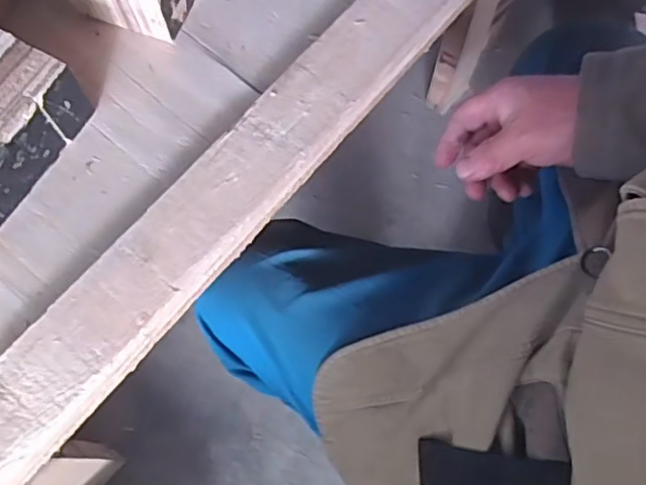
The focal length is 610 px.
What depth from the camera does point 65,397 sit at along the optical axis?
0.388 meters

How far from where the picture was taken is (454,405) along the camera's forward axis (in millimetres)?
426

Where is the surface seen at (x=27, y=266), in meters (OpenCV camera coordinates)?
(-0.207, 0.017, 0.432)

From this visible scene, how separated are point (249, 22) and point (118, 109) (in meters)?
0.129

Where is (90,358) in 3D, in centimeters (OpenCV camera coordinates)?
(-14.8, 7.4, 39.5)

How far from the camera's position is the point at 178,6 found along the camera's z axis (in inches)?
19.18

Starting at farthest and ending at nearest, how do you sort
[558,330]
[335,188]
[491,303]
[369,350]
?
[335,188]
[369,350]
[491,303]
[558,330]

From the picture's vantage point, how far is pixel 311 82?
46.7 centimetres

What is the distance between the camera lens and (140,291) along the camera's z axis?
0.411 metres

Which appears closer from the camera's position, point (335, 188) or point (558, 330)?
point (558, 330)

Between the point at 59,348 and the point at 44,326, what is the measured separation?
0.017m

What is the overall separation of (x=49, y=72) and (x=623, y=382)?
0.391 meters

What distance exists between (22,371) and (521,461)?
0.317m

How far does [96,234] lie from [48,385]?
0.109 metres

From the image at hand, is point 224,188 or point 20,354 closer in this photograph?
point 20,354

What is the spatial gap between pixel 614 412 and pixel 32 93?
39.2 cm

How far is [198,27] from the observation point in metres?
0.503

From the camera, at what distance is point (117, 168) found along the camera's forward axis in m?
0.458

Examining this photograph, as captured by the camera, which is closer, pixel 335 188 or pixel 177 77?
pixel 177 77

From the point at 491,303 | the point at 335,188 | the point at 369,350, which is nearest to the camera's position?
the point at 491,303

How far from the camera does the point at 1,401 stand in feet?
1.265

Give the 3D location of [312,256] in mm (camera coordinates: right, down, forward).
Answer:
(-9, 12, 539)

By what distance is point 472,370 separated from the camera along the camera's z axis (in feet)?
1.360
